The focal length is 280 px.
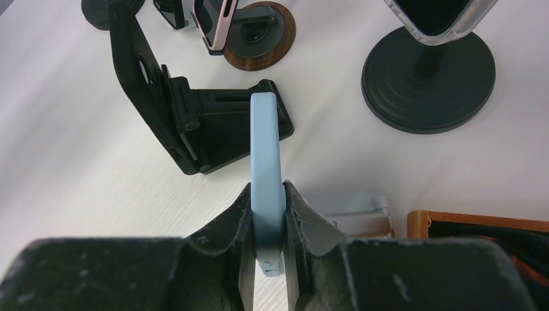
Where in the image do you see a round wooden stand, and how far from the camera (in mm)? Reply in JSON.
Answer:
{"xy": [263, 41], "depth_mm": 320}

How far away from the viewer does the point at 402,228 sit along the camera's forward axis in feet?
0.783

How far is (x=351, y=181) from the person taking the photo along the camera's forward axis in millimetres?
262

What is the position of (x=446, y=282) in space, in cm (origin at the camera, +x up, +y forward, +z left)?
(-1.4, 3.1, -1.9)

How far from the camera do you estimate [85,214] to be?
34.0cm

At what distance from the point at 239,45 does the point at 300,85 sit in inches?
3.52

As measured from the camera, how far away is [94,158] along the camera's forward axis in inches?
14.18

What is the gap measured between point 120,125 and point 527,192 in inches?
16.99

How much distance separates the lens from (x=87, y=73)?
1.338 ft

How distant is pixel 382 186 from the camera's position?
253 mm

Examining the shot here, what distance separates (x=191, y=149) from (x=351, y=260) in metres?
0.233

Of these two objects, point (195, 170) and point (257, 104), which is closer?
point (257, 104)

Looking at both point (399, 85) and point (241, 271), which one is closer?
point (241, 271)

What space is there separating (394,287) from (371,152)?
24.7cm

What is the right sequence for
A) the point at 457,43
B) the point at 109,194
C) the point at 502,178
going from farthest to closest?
the point at 109,194, the point at 457,43, the point at 502,178

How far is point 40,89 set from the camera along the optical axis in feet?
1.406

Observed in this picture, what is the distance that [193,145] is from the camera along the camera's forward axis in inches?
10.22

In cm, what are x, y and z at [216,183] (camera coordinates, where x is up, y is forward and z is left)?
(-2.9, 30.1, 6.1)
